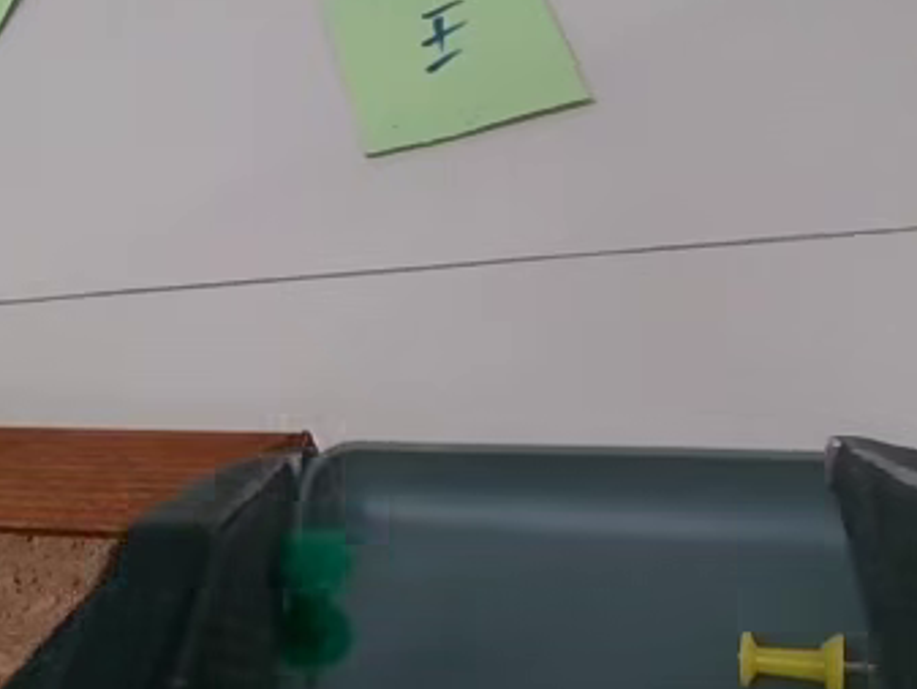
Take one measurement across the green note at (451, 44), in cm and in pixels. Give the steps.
Physical span ~ 5.4 cm
Edges: (344, 73), (552, 18)
Span in the image = sqrt((552 - 344)**2 + (73 - 18)**2) = 215 px
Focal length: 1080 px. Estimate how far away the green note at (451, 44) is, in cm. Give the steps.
Distance from the camera = focal length * physical span / span in the image = 1080 * 5.4 / 215 = 27.1 cm
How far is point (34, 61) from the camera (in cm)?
29.2
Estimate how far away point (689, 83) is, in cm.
24.4
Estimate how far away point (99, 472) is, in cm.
16.9
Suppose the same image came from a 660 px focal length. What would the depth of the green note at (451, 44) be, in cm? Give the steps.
Distance from the camera = focal length * physical span / span in the image = 660 * 5.4 / 215 = 16.6 cm
